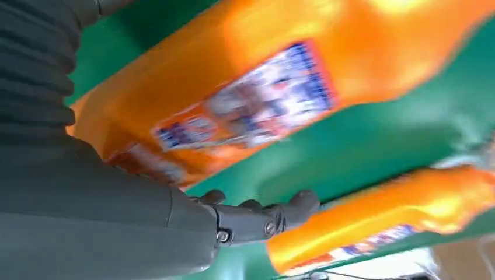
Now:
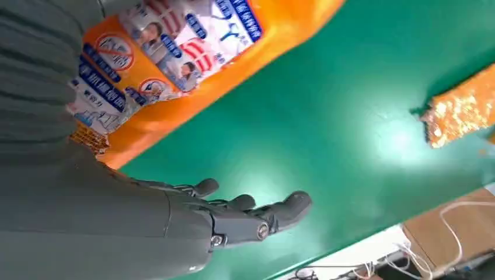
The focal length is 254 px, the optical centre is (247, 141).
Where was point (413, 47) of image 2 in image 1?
[483, 76]
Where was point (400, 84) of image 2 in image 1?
[458, 113]
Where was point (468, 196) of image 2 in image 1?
out of view
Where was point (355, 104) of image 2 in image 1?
[402, 130]
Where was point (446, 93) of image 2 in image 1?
out of view
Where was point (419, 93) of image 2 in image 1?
[479, 123]
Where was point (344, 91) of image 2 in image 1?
[393, 116]
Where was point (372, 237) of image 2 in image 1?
[395, 256]
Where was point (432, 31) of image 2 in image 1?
out of view
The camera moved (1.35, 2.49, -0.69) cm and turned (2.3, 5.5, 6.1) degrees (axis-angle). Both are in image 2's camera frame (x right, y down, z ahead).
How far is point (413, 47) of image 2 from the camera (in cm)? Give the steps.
In image 1: (483, 76)
Lens distortion: small
With the camera's turn undone = (483, 76) rotated by (-2.3, -5.5, -6.1) degrees = (432, 70)
Parallax in y = 70 - 47 = 23 px
Pixels from centre = 70 - 141 = -71 px
Depth = (focal length × move down - pixels from centre × move ahead) / parallax = (254 × 2.49 - (-71) × (-0.69)) / 23 = (632.46 - 48.99) / 23 = 583.47 / 23 = 25.4 cm
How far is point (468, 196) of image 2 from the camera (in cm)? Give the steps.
In image 1: out of view, so can't triangulate
Depth ≈ 61.8 cm
